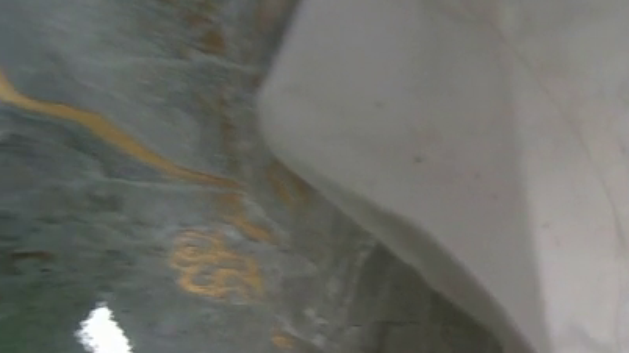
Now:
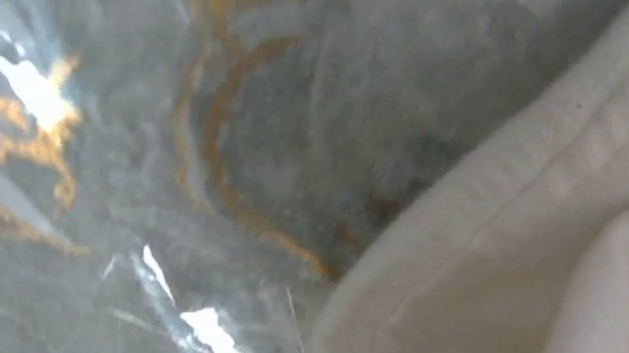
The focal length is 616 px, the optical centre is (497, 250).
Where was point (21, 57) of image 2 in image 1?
out of view
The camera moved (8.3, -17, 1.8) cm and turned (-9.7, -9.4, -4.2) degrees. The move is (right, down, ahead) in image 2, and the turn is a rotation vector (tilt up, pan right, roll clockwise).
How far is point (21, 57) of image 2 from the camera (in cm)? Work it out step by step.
Match in image 1: out of view, so can't triangulate
Estimated depth: about 5.5 cm
